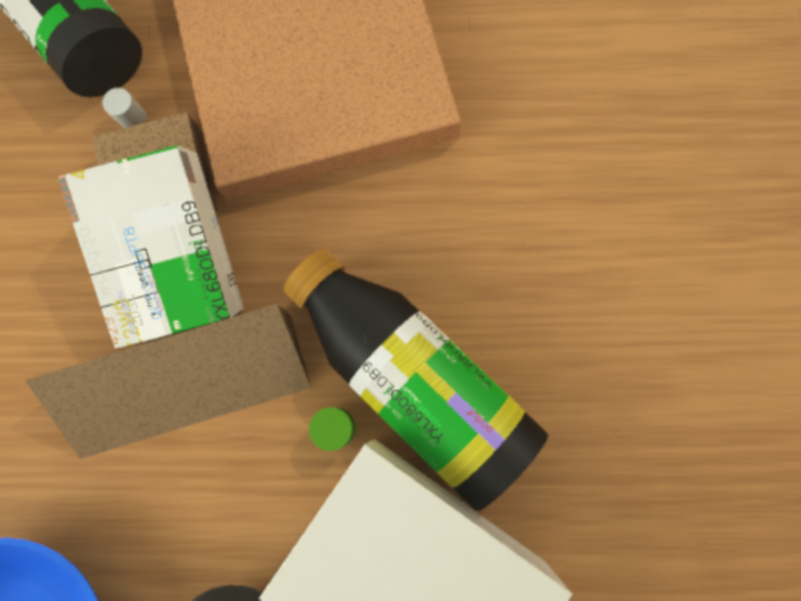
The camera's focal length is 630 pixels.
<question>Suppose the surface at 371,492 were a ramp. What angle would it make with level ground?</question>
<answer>0°</answer>
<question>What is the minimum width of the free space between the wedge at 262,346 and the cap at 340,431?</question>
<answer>1.4 cm</answer>
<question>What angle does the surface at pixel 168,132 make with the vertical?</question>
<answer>90°</answer>
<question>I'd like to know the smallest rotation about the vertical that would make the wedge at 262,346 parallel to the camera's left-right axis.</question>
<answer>17°</answer>
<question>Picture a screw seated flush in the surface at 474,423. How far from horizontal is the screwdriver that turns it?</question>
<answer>83°</answer>
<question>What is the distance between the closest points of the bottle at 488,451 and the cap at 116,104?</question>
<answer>13.5 cm</answer>
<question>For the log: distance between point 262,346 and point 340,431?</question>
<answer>5.7 cm</answer>
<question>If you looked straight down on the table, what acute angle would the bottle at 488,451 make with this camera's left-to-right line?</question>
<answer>44°</answer>
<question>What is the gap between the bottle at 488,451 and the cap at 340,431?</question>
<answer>1.1 cm</answer>
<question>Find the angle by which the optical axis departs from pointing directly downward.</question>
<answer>10°</answer>
